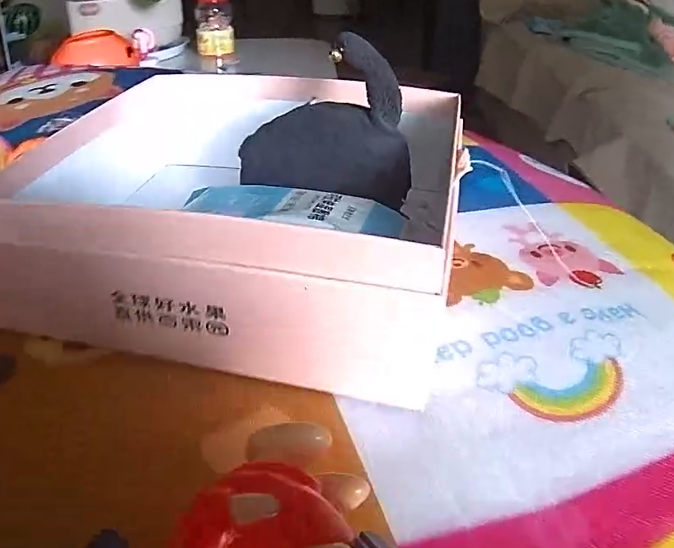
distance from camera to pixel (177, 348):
22.8 cm
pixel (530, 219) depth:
35.9 cm
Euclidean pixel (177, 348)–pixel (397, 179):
13.4 cm
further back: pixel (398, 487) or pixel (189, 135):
pixel (189, 135)
